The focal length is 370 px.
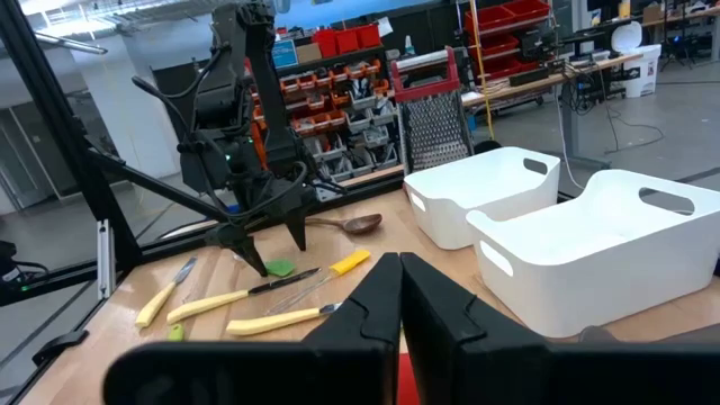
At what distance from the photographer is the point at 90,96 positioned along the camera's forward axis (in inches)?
177.78

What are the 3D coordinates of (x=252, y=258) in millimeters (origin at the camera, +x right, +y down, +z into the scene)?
(-156, 75, 525)

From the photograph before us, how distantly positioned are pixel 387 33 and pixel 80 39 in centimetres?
369.8

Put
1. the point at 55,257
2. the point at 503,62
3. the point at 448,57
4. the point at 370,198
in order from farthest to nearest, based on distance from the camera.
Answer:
the point at 503,62
the point at 55,257
the point at 370,198
the point at 448,57

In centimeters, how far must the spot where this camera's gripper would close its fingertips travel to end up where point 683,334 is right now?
31.3

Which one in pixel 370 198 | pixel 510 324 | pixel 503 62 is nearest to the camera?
pixel 510 324

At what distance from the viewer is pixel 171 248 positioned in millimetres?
737

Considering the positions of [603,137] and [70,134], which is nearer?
[70,134]

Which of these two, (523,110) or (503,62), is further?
(523,110)

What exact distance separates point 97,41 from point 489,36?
4.535 m

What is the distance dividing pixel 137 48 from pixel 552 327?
216.58 inches

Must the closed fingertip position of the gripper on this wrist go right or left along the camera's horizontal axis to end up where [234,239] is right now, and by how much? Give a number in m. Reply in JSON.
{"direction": "left", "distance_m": 0.181}

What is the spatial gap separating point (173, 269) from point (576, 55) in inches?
159.70

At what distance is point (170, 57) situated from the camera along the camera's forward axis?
14.962 ft

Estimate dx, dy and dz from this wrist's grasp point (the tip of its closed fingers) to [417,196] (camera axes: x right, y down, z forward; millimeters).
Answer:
(70, -32, 411)

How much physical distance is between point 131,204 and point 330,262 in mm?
4279

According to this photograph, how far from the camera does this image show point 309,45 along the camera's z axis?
224.2 centimetres

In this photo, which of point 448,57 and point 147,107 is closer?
point 448,57

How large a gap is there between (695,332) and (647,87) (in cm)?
525.6

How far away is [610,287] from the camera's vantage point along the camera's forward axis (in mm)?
296

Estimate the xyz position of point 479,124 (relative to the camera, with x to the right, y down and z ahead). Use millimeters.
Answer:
(1345, -924, 4149)

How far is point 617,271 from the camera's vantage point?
0.291 m

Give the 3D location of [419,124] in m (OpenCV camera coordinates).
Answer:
(0.105, -0.148, 0.666)

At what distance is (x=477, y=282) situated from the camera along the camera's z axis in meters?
0.423

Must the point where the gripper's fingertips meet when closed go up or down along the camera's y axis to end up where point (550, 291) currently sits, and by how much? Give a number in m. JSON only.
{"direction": "down", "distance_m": 0.051}

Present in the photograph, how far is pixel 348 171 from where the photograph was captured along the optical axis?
249.7cm

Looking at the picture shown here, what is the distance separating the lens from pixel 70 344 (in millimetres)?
496
